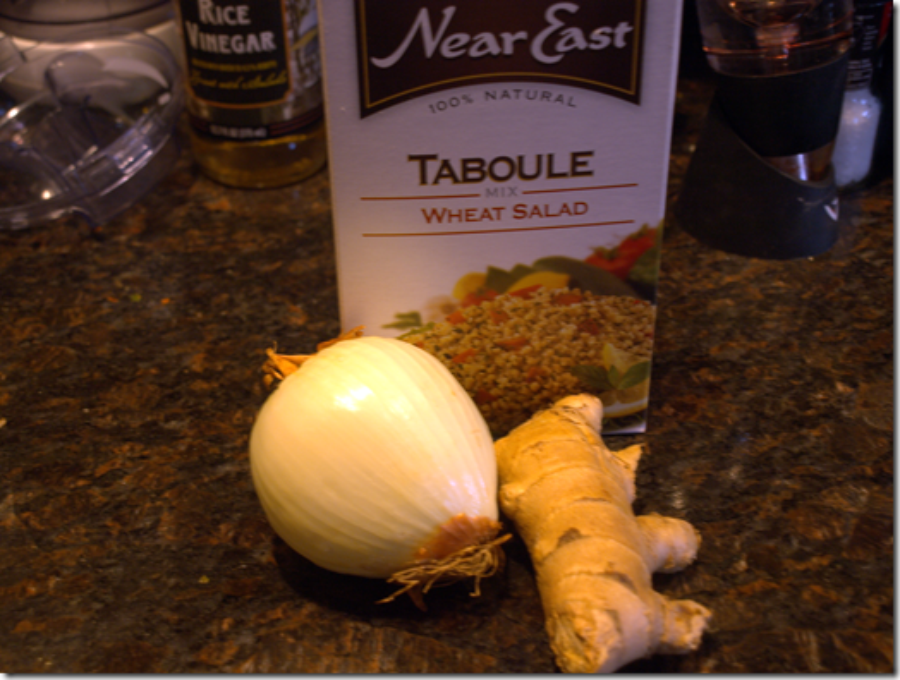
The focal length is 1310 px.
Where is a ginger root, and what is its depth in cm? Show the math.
Location: (595, 543)
Opposite edges: (540, 412), (643, 656)
Apparent size = sqrt((643 - 540)^2 + (656 - 412)^2) = 265 px
Physical size: about 6.9 cm
Depth = focal length * physical size / apparent size = 1310 * 6.9 / 265 = 34.1 cm
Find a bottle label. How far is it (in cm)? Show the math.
Location: (253, 129)
Opposite edges: (194, 131), (320, 117)
Apparent size = sqrt((320 - 194)^2 + (131 - 117)^2) = 127 px
Physical size: about 5.3 cm
Depth = focal length * physical size / apparent size = 1310 * 5.3 / 127 = 54.7 cm
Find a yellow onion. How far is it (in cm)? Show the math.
Location: (378, 464)
Opposite edges: (272, 354), (488, 574)
Apparent size = sqrt((488 - 272)^2 + (574 - 354)^2) = 308 px
Physical size: about 8.1 cm
Depth = focal length * physical size / apparent size = 1310 * 8.1 / 308 = 34.5 cm
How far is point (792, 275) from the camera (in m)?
0.504
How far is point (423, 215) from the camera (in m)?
0.378
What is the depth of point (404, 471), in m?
0.339
